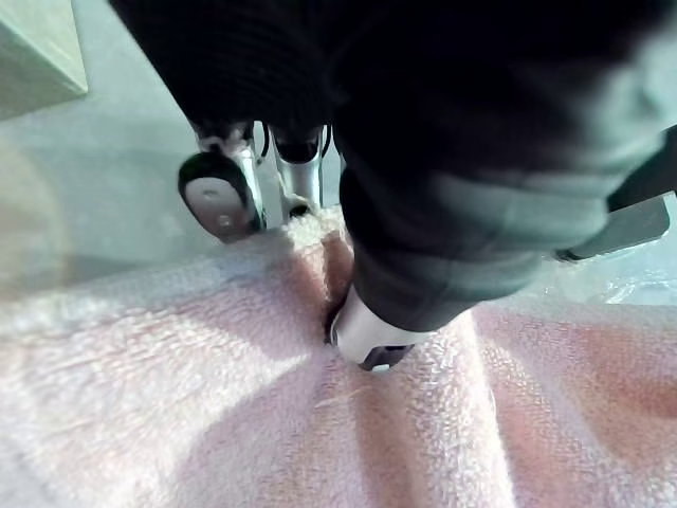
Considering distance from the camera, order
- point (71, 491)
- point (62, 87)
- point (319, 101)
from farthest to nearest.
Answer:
point (62, 87)
point (71, 491)
point (319, 101)

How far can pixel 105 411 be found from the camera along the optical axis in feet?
0.297

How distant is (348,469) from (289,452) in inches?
0.71

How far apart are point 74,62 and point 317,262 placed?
117 millimetres

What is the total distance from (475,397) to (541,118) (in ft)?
0.259

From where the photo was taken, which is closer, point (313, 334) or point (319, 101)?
point (319, 101)

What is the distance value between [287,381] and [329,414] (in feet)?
0.053

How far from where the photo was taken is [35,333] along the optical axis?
9.2 centimetres

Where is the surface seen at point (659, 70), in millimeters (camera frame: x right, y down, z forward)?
(39, -24, 39)

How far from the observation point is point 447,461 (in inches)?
3.46

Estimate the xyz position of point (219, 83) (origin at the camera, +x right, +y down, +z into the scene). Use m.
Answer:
(-0.025, -0.036, 0.063)

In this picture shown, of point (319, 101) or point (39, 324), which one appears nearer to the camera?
point (319, 101)

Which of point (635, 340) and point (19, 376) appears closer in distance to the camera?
point (19, 376)

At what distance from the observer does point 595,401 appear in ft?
0.355

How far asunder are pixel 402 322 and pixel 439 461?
0.157ft

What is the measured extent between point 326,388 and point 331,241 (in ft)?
0.146

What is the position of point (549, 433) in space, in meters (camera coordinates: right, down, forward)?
(0.062, 0.052, 0.099)

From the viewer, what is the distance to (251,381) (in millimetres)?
92

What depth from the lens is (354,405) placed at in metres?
0.096

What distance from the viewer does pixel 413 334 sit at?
0.073 metres

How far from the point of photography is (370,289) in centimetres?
6.7

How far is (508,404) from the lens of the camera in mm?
101

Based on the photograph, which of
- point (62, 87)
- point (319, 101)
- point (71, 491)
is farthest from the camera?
point (62, 87)
